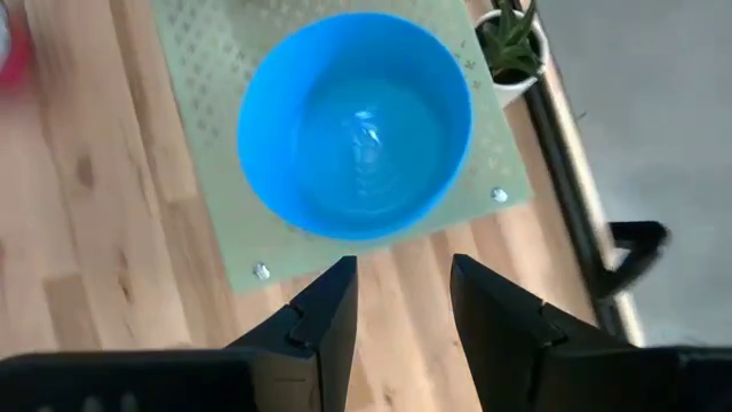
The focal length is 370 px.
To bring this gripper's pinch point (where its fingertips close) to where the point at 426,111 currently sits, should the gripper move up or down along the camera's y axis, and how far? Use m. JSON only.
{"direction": "up", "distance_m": 0.076}

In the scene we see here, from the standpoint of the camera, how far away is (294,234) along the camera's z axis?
253 millimetres

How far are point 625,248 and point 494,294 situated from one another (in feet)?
1.237

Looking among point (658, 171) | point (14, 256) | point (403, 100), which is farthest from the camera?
point (658, 171)

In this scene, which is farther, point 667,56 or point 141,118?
point 667,56

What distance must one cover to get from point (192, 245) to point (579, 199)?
40.5 centimetres

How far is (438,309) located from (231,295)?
21.6cm

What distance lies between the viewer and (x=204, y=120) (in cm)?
25.8

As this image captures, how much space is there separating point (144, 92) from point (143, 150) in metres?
0.064

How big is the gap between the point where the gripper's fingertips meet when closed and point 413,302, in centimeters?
29.0

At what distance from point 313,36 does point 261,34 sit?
0.083 meters

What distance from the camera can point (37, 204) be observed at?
38.6 centimetres

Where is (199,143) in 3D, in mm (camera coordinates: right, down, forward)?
(-121, -45, 257)

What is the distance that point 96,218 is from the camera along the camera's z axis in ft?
1.269

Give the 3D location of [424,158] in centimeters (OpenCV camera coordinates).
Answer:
(3.1, -3.0, 22.1)

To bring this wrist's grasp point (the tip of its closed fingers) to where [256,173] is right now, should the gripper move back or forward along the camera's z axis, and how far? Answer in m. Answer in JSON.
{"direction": "forward", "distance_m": 0.086}

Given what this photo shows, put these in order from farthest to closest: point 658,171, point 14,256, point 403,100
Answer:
point 658,171, point 14,256, point 403,100

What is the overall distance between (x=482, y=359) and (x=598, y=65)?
1.512m

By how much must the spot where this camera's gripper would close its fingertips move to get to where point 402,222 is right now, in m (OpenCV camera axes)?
(0.003, -0.012, 0.071)

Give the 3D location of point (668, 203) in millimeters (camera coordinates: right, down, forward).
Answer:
(999, -18, 1244)

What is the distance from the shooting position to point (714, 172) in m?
1.252

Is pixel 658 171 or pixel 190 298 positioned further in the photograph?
pixel 658 171

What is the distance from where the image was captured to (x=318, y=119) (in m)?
0.243

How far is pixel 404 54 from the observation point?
21.2cm

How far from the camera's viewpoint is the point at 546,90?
15.27 inches

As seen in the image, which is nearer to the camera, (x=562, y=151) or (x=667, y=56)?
(x=562, y=151)

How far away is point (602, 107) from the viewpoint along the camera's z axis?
1268mm
